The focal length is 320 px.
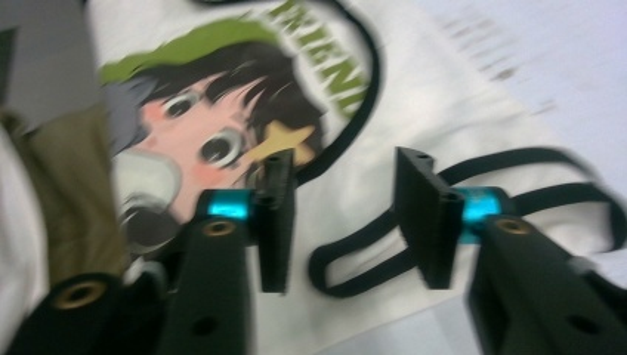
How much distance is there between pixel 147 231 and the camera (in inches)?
6.18

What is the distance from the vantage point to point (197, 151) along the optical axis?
0.181 metres

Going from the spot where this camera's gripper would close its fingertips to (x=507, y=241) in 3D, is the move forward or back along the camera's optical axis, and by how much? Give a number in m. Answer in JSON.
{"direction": "back", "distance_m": 0.047}

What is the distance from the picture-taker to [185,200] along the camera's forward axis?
0.165 metres

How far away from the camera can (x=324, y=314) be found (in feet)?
0.443

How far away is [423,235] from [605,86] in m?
0.194

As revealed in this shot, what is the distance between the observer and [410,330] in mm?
131

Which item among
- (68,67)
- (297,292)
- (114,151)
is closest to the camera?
(297,292)

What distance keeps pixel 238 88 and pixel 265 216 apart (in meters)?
0.146

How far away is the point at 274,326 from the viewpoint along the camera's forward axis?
5.28 inches

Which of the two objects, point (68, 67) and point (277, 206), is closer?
point (277, 206)

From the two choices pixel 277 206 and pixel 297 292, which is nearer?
pixel 277 206

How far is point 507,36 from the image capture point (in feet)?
0.720

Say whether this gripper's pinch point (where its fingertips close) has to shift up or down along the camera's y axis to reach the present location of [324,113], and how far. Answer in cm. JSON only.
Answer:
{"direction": "up", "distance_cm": 4.4}

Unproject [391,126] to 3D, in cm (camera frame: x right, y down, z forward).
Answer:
(4.4, -2.9, 18.2)

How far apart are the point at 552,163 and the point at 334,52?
0.142 meters

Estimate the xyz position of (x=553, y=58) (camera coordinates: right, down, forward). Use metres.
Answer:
(0.156, -0.077, 0.207)

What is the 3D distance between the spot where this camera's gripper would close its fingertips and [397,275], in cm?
5.5

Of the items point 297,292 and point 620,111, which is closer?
point 297,292

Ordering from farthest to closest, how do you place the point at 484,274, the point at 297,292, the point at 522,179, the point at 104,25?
1. the point at 104,25
2. the point at 522,179
3. the point at 297,292
4. the point at 484,274

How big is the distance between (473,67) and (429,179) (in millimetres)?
157

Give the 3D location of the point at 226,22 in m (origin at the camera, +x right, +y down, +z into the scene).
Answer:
(-0.064, -0.115, 0.238)

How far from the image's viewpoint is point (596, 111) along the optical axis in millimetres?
184

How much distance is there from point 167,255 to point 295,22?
211mm

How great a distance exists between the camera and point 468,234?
0.080m

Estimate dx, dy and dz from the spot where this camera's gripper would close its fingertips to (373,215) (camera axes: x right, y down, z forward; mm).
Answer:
(20, 12, 44)
